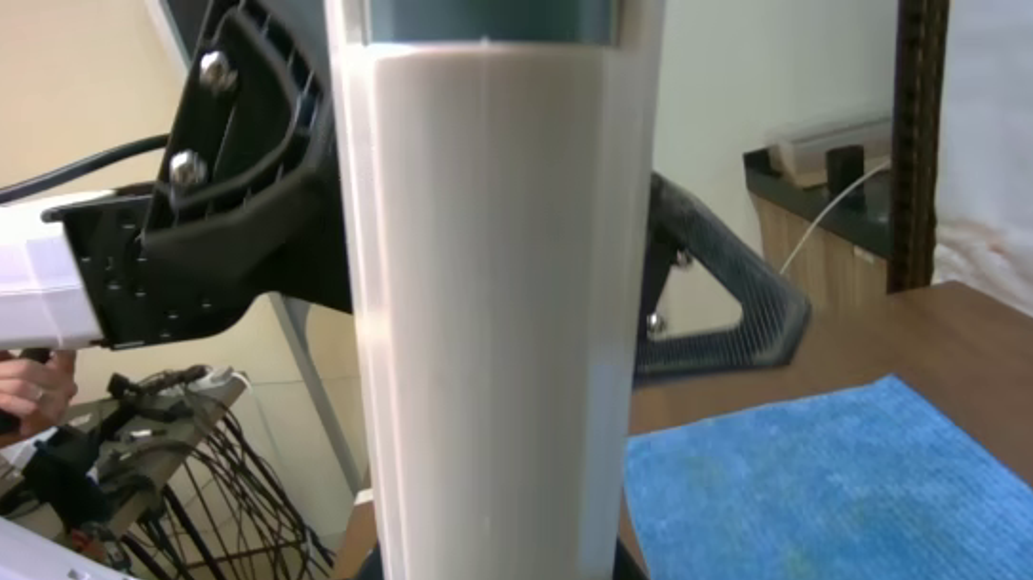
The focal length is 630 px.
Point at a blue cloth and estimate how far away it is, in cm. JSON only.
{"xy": [838, 525], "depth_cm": 50.8}
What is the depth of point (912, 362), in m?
0.678
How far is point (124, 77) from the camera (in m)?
1.252
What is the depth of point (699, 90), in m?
1.461
